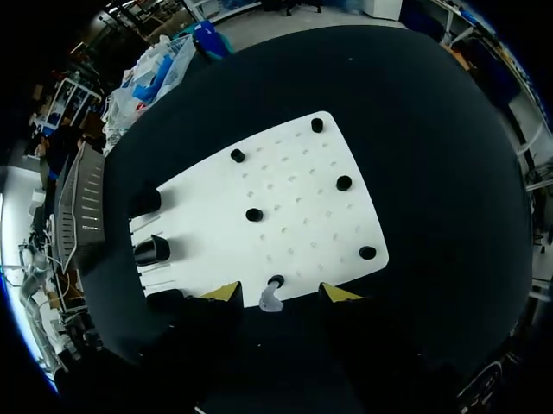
### Range to the black pegs at pixel (278, 279)?
1. 136.4 centimeters
2. 30.8 centimeters
3. 64.8 centimeters
4. 14.6 centimeters
4.

### Of pixel (359, 106) and the single earbud at pixel (270, 298), which one is farther from the camera?
1. the single earbud at pixel (270, 298)
2. pixel (359, 106)
2.

### Estimate the camera's range to pixel (367, 164).
1. 22.3 centimeters
2. 15.2 centimeters
3. 32.6 centimeters
2.

### From this vantage point, how far off is pixel (389, 89)?
1. 31.1 centimeters
2. 7.4 centimeters
3. 3.6 centimeters
4. 15.1 centimeters
4.

